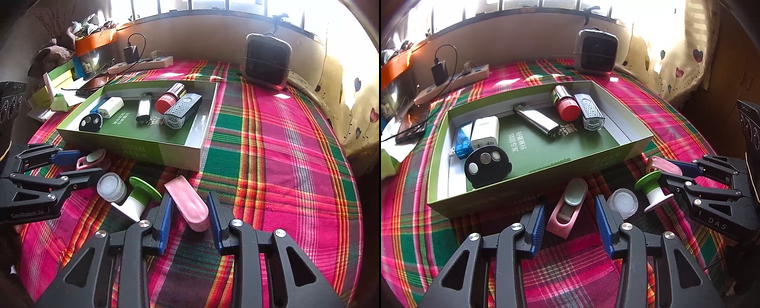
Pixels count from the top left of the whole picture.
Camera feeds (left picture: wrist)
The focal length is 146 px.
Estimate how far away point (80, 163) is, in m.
0.14
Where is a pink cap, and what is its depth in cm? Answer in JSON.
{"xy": [189, 208], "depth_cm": 10.5}
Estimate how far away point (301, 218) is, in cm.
10.4
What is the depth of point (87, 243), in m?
0.05
